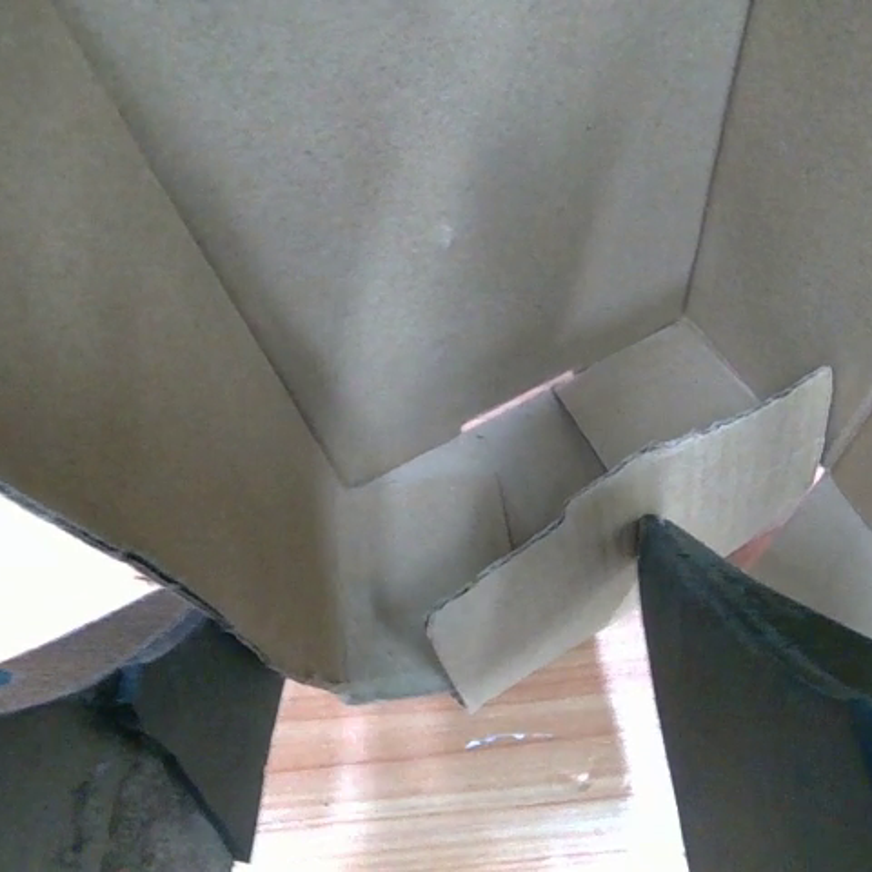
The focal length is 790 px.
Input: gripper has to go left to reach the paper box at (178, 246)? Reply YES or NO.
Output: YES
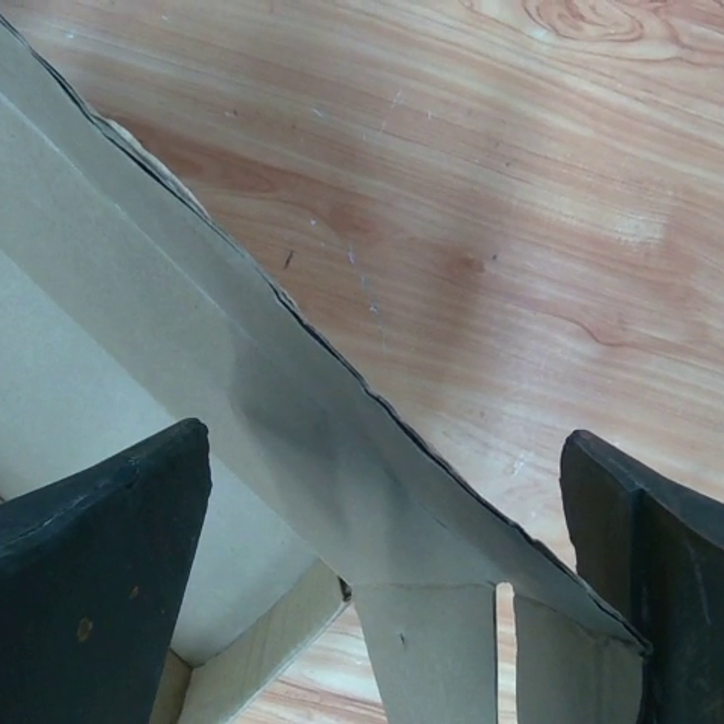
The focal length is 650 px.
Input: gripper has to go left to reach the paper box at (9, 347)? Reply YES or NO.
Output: YES
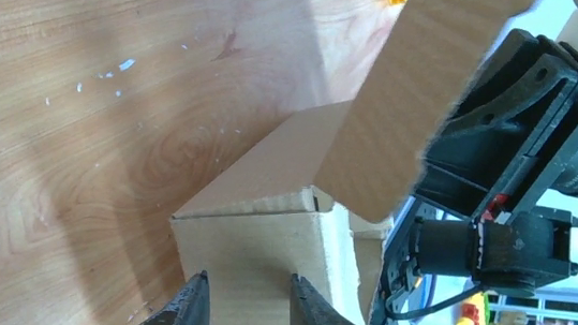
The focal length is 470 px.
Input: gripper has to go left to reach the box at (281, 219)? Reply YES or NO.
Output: NO
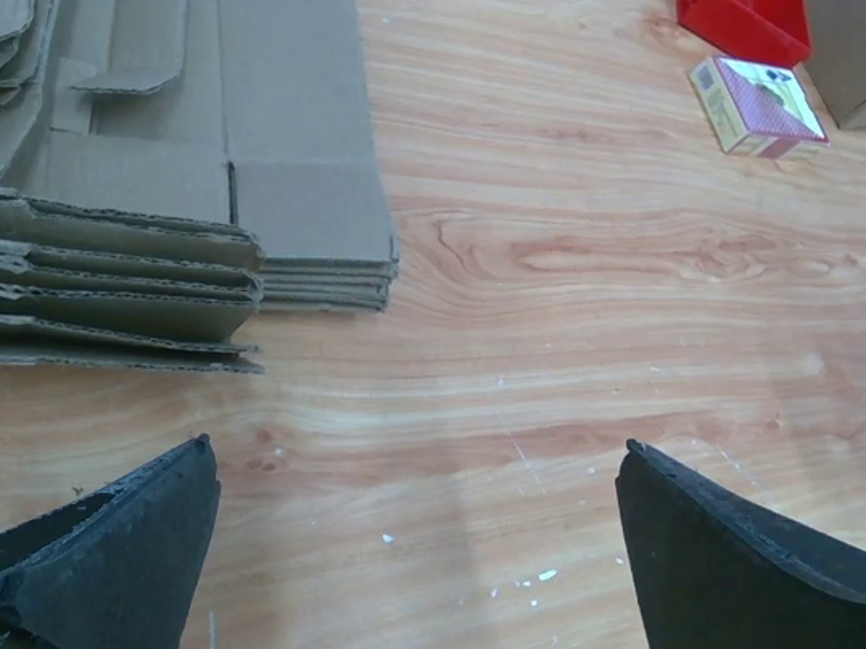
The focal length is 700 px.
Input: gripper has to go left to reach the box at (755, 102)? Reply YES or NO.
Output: NO
